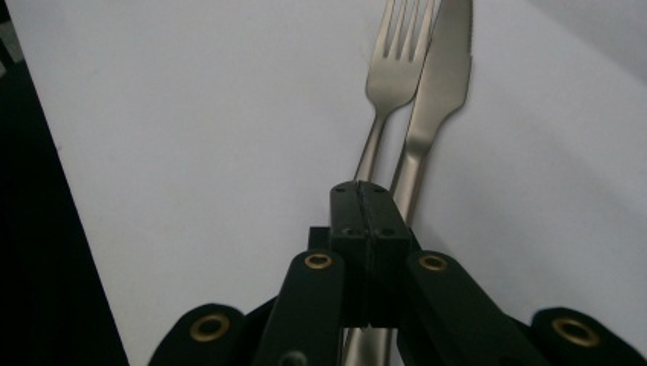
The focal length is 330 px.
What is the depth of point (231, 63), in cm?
16.8
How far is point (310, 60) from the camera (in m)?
0.16
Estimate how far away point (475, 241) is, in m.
0.12
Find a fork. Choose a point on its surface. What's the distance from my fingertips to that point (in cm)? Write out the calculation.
Where the fingertips would meet: at (349, 202), depth ≈ 11.2 cm
Fork: at (395, 64), depth ≈ 15.2 cm
Forward = object depth - fingertip depth = 15.2 - 11.2 = 4.0 cm
Right of the fingertips ≈ 2.5 cm
Down from the fingertips ≈ -6.1 cm
Total distance = sqrt(forward^2 + right^2 + down^2) = sqrt(4.0^2 + 2.5^2 + (-6.1)^2) = 7.7 cm
